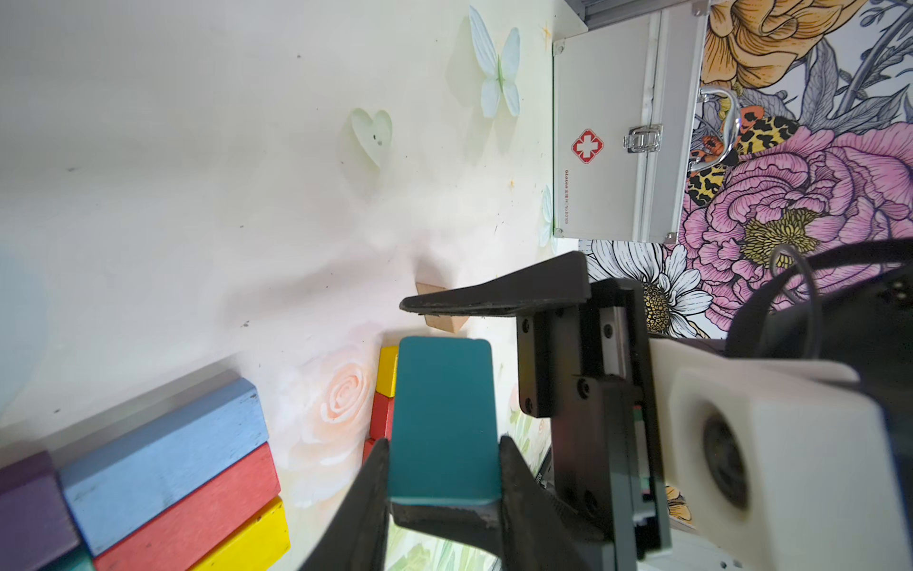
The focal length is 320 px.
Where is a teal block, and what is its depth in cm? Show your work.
Position in the image: (445, 465)
Endpoints: (393, 421), (496, 421)
Span in pixels = 496 - 393 = 103 px
Actual span ≈ 3.1 cm
Distance from the camera = focal length · actual span / span in pixels = 320 · 3.1 / 103 = 9.6 cm
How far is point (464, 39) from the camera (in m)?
0.273
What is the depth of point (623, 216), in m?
0.446
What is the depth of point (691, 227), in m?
0.603
